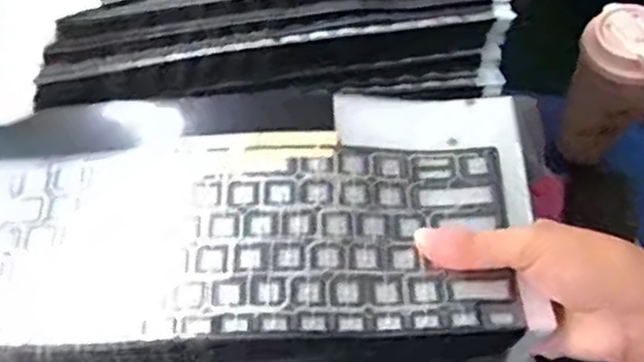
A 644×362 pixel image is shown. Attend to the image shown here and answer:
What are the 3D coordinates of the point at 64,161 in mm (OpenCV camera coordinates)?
(-139, -10, 400)

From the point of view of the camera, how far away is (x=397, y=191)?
0.38m

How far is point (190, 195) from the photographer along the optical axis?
0.38 m

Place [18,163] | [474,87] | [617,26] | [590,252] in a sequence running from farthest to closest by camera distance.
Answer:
[617,26]
[474,87]
[18,163]
[590,252]

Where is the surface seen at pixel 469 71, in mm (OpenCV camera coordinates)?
(97, -71, 470)

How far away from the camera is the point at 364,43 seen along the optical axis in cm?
46.9

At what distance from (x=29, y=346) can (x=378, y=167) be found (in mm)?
192

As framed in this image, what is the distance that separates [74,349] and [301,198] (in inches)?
5.13

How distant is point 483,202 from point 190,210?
152mm

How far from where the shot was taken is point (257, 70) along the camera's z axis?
0.45 metres

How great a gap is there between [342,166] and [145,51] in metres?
0.16

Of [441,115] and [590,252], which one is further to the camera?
[441,115]

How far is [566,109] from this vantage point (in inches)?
30.10

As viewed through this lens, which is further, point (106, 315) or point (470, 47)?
point (470, 47)

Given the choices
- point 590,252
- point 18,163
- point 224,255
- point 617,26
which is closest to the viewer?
point 590,252

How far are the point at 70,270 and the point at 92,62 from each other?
0.14 m

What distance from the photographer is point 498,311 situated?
1.110 feet

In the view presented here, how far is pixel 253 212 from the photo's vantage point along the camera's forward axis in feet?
1.21

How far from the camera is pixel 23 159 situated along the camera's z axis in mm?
404

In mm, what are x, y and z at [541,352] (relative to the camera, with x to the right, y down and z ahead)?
(114, 89, 366)

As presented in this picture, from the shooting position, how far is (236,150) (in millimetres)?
388

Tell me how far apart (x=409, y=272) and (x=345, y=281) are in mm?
32

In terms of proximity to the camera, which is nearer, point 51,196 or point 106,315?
point 106,315
